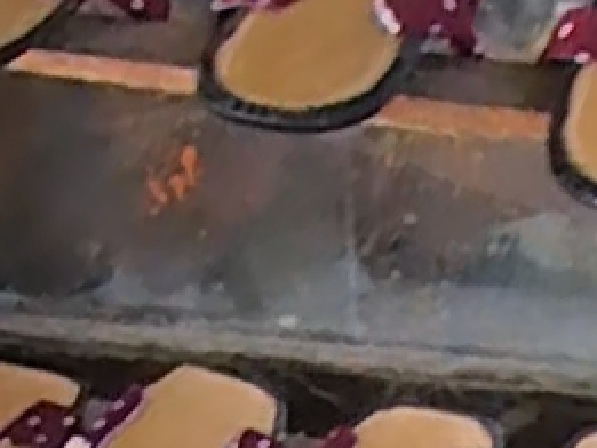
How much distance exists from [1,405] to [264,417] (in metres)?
0.156

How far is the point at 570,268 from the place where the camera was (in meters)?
0.765

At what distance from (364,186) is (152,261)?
149 millimetres

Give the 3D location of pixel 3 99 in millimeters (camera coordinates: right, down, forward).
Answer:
(-181, -76, 823)

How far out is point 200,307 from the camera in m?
0.847

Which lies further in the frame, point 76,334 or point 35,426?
point 76,334

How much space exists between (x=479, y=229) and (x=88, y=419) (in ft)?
0.804

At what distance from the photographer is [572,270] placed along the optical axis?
764 mm

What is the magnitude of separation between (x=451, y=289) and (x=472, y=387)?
6.0cm

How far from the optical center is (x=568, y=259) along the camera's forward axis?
2.502 ft

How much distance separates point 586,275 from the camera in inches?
30.07

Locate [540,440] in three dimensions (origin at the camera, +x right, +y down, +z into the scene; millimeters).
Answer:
(143, 127, 776)

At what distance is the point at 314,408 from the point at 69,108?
0.775 ft

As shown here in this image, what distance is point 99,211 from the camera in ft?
2.741

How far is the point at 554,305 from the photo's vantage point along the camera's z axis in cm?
78.2

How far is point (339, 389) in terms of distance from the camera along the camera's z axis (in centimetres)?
82.4

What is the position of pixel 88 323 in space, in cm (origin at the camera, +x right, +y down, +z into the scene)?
(-13.6, 6.4, 85.9)

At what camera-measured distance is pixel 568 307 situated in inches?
30.71

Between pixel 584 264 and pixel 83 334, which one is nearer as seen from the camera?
pixel 584 264

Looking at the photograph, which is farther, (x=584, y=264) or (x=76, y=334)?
(x=76, y=334)

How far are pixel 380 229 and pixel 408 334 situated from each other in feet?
0.236
